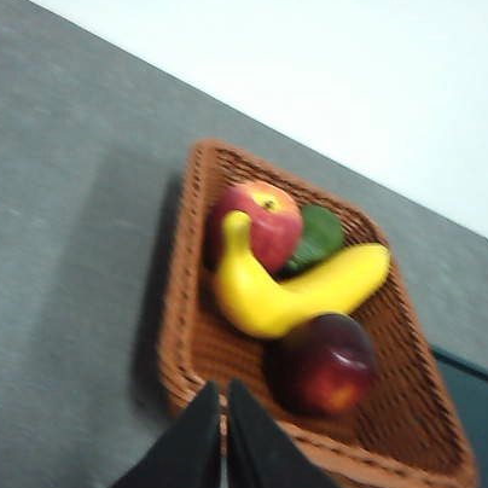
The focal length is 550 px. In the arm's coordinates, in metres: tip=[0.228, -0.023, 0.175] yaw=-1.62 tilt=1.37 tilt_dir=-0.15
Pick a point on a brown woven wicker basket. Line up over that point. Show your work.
Brown woven wicker basket: at (191, 375)
Where the gripper would land: below the image
Gap right in the image ≈ 0.026 m
Gap up in the image ≈ 0.097 m
Image right, in the arm's axes = (cos(yaw), sin(yaw)) = (cos(-1.62), sin(-1.62)) = (-0.049, -0.999)
Image up, in the arm's axes = (-sin(yaw), cos(yaw)) = (0.999, -0.049)
Move = gap right × image right + gap up × image up = 0.026 × (-0.049, -0.999) + 0.097 × (0.999, -0.049) = (0.096, -0.031) m
New position = tip + move = (0.228, -0.023) + (0.096, -0.031) = (0.324, -0.054) m
Distance to move = √(0.096² + (-0.031)²) = 0.101 m
Lined up already (within 0.02 m)? 0.101 ≥ 0.02, so no
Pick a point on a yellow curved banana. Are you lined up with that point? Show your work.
Yellow curved banana: at (282, 300)
Where the gripper would land: below the image
Gap right in the image ≈ 0.086 m
Gap up in the image ≈ 0.196 m
Image right, in the arm's axes = (cos(yaw), sin(yaw)) = (cos(-1.62), sin(-1.62)) = (-0.049, -0.999)
Image up, in the arm's axes = (-sin(yaw), cos(yaw)) = (0.999, -0.049)
Move = gap right × image right + gap up × image up = 0.086 × (-0.049, -0.999) + 0.196 × (0.999, -0.049) = (0.192, -0.096) m
New position = tip + move = (0.228, -0.023) + (0.192, -0.096) = (0.420, -0.119) m
Distance to move = √(0.192² + (-0.096)²) = 0.215 m
Lined up (within 0.02 m)? 0.215 ≥ 0.02, so no
